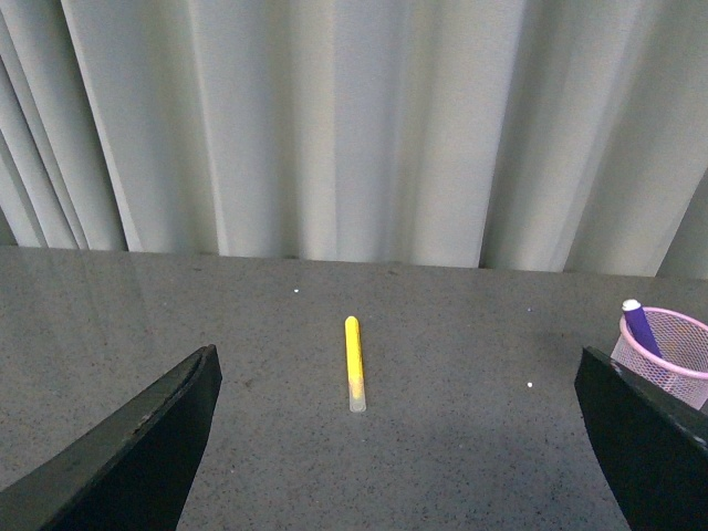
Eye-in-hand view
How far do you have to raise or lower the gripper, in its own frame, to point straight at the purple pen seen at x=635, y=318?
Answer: down 164 mm
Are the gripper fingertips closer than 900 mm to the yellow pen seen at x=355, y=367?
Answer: yep
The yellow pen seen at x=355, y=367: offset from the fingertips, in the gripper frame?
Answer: left 6 mm / down 248 mm / forward 273 mm
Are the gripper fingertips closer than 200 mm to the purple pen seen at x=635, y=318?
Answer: nope
